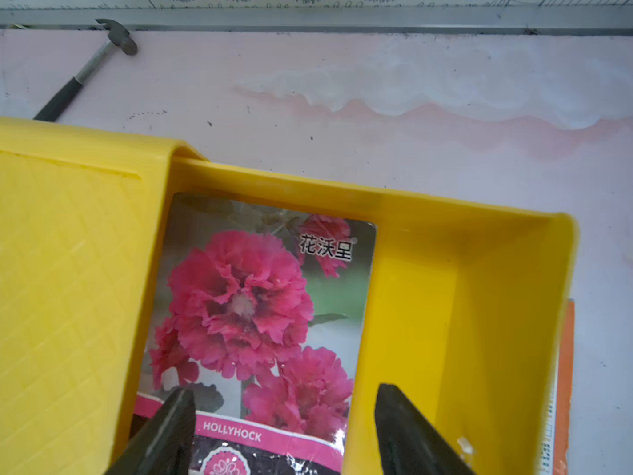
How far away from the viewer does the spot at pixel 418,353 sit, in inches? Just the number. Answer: 6.1
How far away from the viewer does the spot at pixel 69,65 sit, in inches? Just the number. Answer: 14.0
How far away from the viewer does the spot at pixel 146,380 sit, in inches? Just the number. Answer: 5.9
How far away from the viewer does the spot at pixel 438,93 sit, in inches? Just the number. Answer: 12.4
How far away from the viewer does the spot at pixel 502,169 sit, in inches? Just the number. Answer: 11.9
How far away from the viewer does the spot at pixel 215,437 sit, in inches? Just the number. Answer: 5.8
